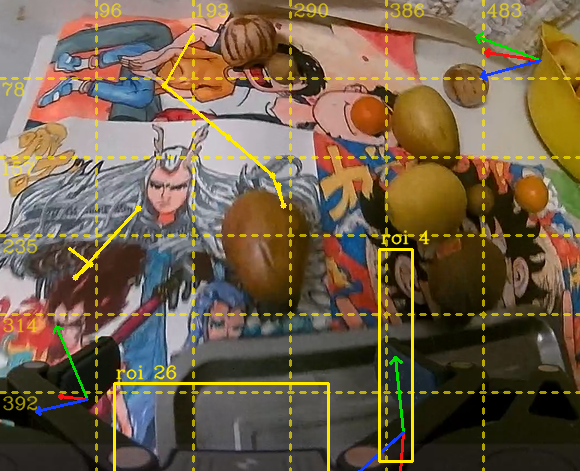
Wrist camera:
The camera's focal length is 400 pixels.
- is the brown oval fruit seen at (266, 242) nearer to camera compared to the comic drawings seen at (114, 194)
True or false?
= True.
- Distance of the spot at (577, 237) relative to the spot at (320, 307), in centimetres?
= 28.0
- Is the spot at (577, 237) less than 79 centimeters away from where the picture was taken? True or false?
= True.
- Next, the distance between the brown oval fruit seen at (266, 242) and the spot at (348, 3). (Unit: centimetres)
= 27.9
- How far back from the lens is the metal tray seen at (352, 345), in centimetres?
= 24.0
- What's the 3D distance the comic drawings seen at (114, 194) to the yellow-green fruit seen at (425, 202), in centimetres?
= 21.8
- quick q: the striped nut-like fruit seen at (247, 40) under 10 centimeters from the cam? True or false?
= False.
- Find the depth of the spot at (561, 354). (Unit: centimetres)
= 26.3
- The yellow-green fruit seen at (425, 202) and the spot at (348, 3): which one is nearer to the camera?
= yellow-green fruit seen at (425, 202)
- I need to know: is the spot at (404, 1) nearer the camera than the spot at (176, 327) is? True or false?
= False.
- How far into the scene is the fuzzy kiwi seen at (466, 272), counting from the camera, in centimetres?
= 24.5
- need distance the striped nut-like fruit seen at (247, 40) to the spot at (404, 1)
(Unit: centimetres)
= 16.5
